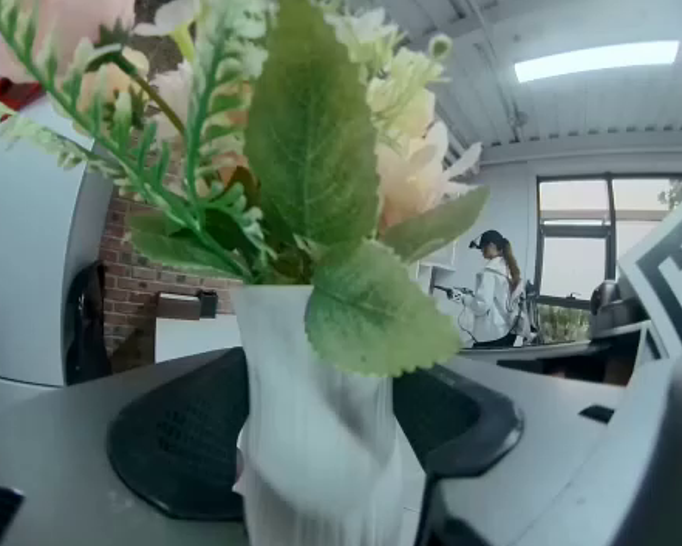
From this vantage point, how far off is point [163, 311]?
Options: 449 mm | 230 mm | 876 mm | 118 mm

876 mm

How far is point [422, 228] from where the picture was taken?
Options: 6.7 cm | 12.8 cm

6.7 cm

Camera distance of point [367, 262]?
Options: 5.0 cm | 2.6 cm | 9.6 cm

5.0 cm

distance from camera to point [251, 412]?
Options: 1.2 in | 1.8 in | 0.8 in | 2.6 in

2.6 in

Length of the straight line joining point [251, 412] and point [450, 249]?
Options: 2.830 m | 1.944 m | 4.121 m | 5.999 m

1.944 m

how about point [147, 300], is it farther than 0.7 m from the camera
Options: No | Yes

Yes

